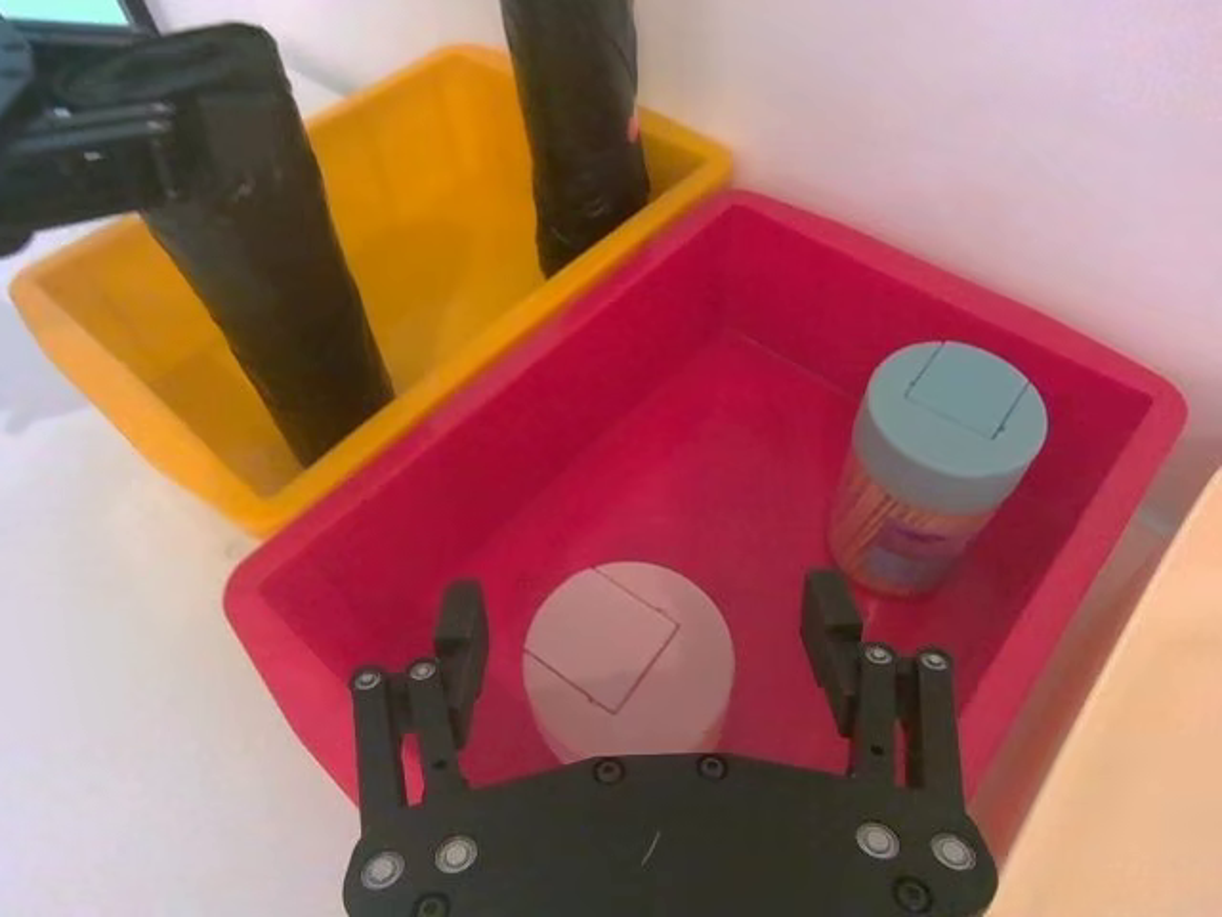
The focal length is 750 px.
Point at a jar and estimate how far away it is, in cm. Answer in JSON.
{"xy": [629, 673], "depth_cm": 17.0}
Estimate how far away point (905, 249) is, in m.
0.29
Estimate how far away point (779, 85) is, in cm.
28.7
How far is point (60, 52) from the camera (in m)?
0.18
